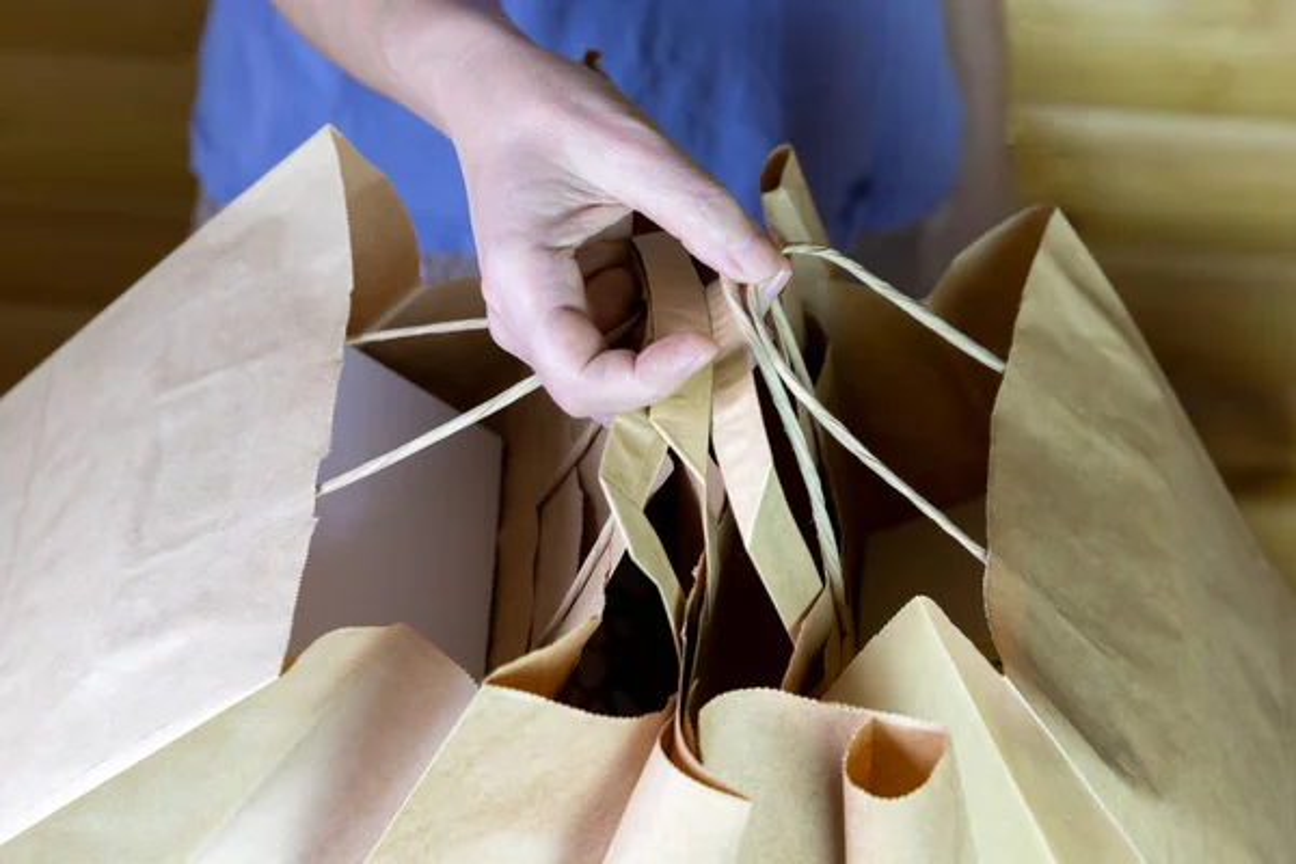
how far away is the paper bag handle at (802, 394) from the camera in this shot
Use cm. Format: JSON
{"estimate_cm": 74.8}
